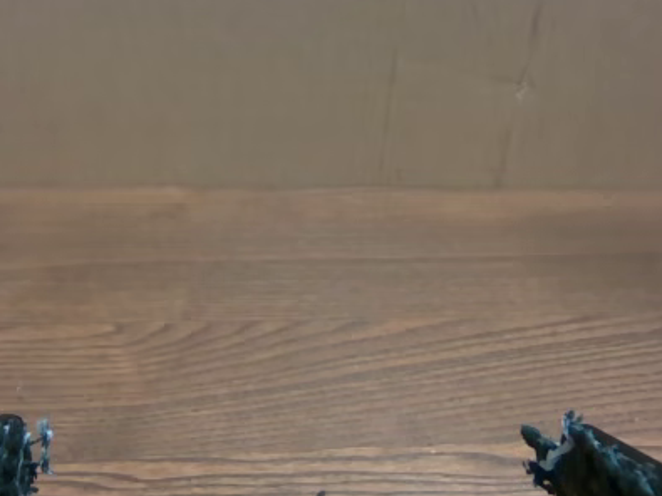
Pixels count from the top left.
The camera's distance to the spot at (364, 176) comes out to 63.4 cm.
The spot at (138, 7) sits 52.0 cm from the camera.
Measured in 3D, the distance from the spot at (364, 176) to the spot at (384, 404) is 34.6 cm.
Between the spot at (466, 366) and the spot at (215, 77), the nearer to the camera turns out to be the spot at (466, 366).
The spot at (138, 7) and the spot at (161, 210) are 19.8 cm apart.
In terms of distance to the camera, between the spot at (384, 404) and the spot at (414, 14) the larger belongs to the spot at (414, 14).
